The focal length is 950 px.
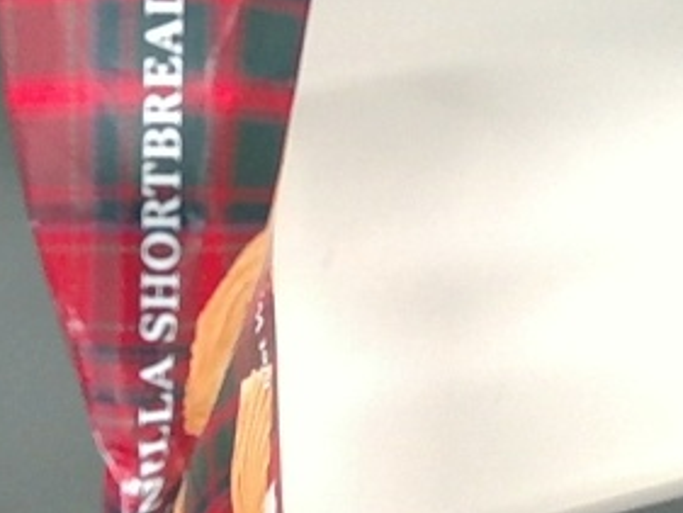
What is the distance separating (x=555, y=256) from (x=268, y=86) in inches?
13.66

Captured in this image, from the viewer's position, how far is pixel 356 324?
1.373 ft

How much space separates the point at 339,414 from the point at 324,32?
16.6cm

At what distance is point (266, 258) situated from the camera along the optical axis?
130 mm

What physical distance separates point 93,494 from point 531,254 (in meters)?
0.22

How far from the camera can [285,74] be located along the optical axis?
0.11 meters

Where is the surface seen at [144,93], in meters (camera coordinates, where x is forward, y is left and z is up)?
(0.107, 0.023, 0.019)

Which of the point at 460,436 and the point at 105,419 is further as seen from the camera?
the point at 460,436

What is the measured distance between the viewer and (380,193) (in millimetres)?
419

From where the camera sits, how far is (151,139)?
107mm

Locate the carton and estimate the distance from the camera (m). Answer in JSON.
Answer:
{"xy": [159, 93], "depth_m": 0.107}

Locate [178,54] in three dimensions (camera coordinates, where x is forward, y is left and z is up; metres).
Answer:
(0.107, 0.019, 0.023)

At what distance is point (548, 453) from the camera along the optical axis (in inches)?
17.51

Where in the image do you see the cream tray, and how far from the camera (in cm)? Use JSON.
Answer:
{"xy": [616, 217], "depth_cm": 44.7}

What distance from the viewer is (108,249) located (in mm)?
108

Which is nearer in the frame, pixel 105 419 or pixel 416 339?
pixel 105 419

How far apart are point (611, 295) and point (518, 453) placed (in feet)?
0.28

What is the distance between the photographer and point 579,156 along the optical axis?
0.44 metres
